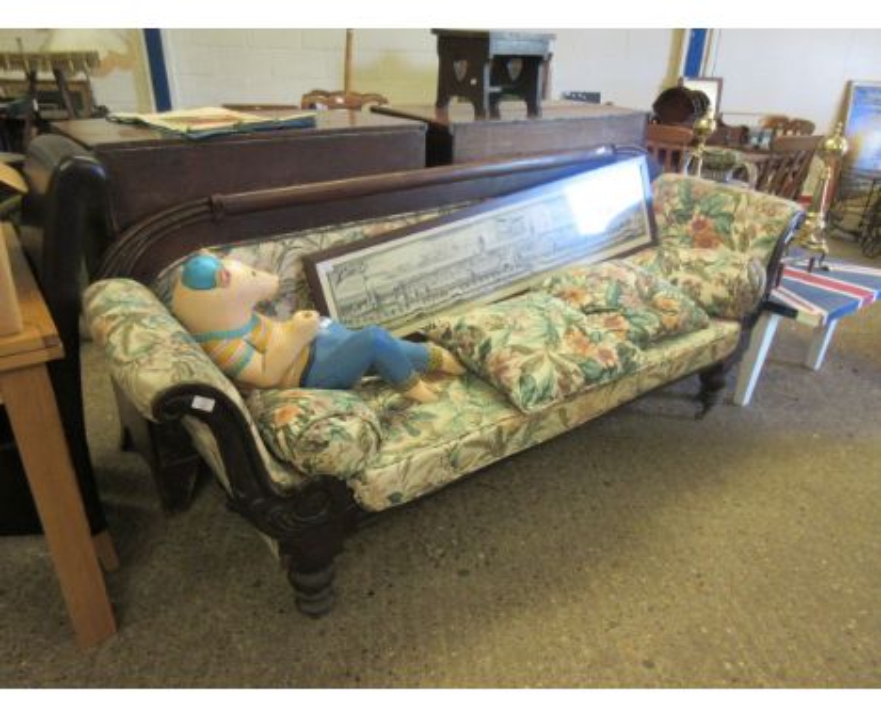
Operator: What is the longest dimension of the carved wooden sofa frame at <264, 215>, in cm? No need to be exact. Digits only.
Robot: 199
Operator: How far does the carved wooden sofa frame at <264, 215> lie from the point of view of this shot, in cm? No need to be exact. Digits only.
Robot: 246
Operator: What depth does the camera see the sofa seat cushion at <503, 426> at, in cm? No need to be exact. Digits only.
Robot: 235
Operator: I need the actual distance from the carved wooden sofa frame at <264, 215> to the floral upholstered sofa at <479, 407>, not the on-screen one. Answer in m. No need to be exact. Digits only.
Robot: 0.82
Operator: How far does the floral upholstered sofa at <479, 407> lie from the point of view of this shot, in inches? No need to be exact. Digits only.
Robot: 95
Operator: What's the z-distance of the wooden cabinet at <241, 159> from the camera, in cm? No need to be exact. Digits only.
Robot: 240
